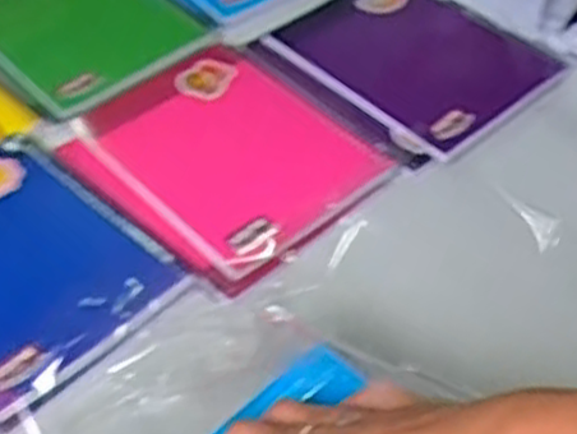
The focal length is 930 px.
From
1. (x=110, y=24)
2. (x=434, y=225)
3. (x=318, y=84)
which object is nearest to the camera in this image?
(x=434, y=225)

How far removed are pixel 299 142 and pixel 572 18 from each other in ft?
0.767

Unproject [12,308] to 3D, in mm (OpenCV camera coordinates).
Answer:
(-171, 57, 581)

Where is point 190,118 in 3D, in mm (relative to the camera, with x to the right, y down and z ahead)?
(-75, -76, 715)

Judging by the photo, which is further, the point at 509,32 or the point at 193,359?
the point at 509,32

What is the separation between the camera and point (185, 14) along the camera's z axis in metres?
0.773

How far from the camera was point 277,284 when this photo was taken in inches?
23.06

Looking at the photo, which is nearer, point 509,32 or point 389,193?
point 389,193

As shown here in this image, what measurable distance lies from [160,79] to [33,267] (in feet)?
0.644

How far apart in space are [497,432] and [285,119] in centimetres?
39.5

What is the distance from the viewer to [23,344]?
0.557m

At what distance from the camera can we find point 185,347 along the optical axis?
542 millimetres

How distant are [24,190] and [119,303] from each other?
130 millimetres

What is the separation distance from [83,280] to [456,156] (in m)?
0.267

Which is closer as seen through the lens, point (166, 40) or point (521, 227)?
point (521, 227)

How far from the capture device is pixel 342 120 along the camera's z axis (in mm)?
697

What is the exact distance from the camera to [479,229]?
60.1 cm

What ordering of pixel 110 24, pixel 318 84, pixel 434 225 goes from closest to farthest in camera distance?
1. pixel 434 225
2. pixel 318 84
3. pixel 110 24

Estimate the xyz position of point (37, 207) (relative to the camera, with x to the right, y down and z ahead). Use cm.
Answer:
(-16.9, -0.6, 63.2)

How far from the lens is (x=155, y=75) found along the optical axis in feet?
2.382

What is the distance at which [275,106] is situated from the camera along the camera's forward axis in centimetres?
71.1

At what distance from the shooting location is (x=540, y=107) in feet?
2.184
